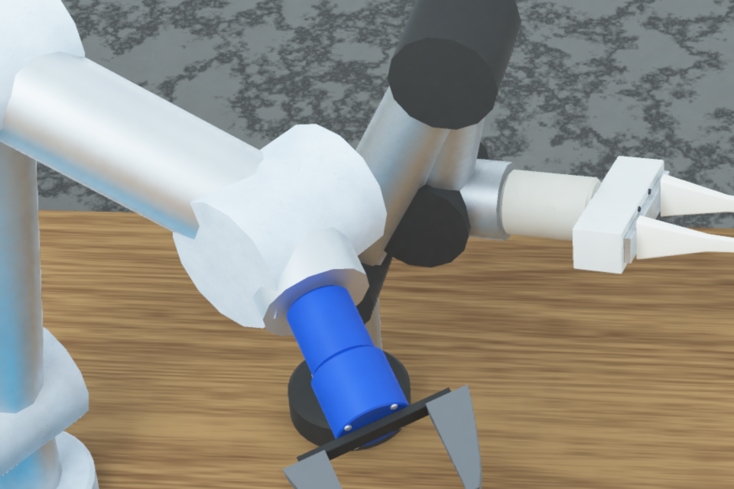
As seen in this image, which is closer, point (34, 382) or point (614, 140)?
point (34, 382)

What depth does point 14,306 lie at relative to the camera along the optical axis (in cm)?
154.4

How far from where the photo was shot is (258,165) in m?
1.394

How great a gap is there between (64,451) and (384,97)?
0.459 m

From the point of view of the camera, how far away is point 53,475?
1730 millimetres

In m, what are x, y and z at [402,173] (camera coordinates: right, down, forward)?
(0.029, -0.057, 1.600)

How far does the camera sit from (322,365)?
4.405 feet

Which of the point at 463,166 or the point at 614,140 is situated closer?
the point at 463,166

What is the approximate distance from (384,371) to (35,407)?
432 mm

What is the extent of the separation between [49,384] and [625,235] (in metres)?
0.500

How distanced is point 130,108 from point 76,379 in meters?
0.379

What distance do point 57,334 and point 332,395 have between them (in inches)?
26.61

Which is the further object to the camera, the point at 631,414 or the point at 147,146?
the point at 631,414

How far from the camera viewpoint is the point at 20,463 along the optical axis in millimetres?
1687

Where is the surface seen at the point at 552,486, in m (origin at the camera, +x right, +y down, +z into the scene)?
(0.165, 0.216, 1.758)

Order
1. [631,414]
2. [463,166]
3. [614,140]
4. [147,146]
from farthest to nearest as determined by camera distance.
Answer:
[614,140] → [631,414] → [463,166] → [147,146]

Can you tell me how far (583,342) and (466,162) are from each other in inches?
13.77

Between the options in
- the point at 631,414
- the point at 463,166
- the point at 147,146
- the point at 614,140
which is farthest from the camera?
the point at 614,140

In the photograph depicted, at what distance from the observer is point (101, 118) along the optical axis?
4.486 feet

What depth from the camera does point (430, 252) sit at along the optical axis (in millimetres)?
1666

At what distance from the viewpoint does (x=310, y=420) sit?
70.53 inches

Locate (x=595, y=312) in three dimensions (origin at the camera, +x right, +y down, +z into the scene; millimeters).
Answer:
(224, 66, 1929)

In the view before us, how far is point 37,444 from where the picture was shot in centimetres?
167.6
